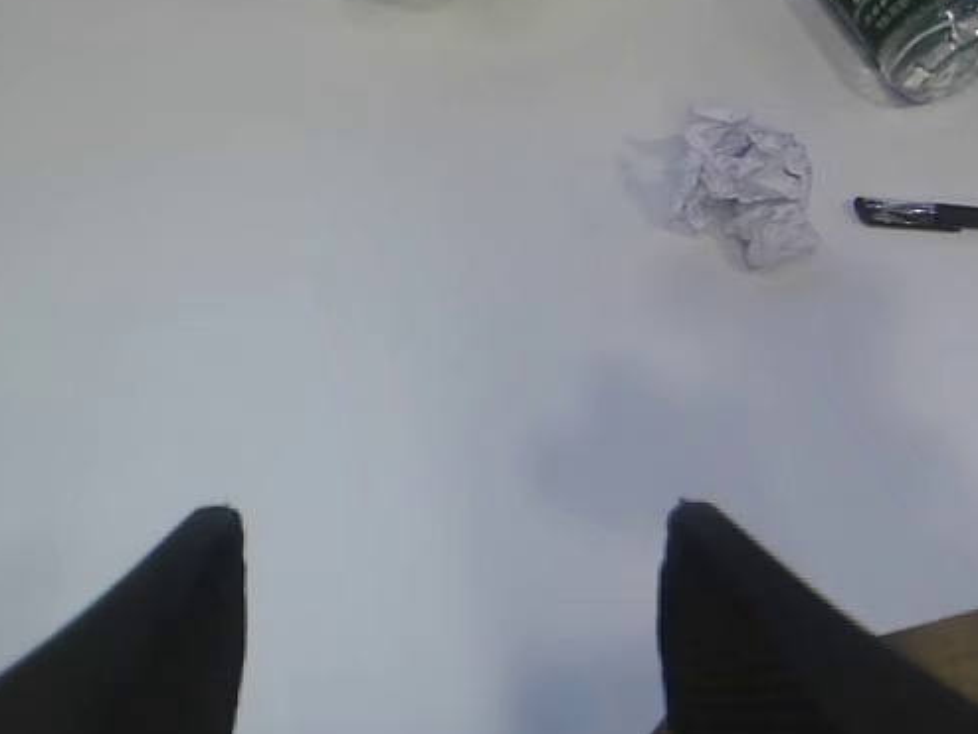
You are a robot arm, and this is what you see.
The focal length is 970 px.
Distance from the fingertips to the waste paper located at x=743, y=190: 368 mm.
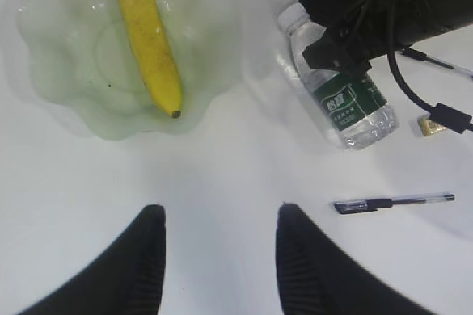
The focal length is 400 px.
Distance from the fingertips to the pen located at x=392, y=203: 393 mm.
